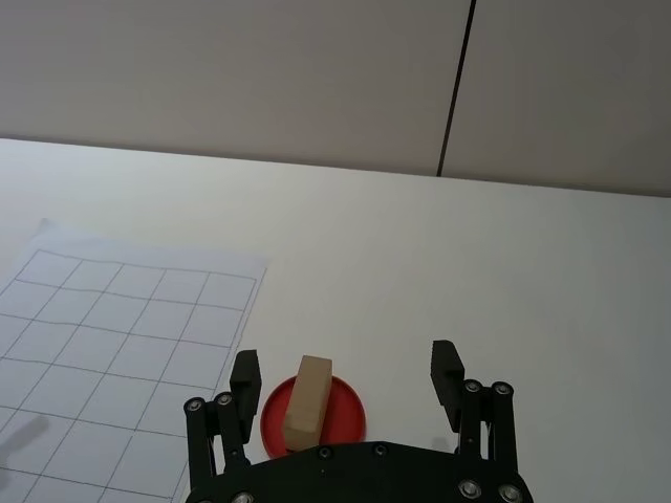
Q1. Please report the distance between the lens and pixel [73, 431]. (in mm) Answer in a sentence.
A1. Pixel [73, 431] appears at a camera distance of 260 mm.

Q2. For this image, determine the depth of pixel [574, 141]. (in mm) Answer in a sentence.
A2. The image puts pixel [574, 141] at a depth of 410 mm.

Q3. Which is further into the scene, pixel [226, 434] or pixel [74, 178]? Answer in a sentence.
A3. From the camera's viewpoint, the farther of pixel [226, 434] and pixel [74, 178] is pixel [74, 178].

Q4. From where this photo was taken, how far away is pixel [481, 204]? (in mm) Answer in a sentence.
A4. The scene depth at pixel [481, 204] is 421 mm.

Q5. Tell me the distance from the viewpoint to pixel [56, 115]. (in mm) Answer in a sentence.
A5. The depth of pixel [56, 115] is 477 mm.

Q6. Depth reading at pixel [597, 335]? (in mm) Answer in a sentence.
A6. Looking through the camera, pixel [597, 335] is about 325 mm away.

